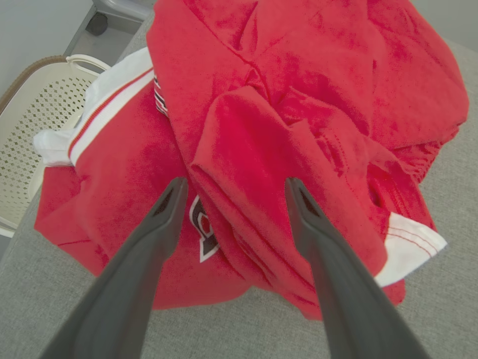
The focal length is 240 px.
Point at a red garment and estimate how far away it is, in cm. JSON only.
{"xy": [307, 75], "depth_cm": 13.3}
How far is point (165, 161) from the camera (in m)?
0.127
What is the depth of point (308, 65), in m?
0.134
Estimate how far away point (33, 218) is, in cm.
19.3
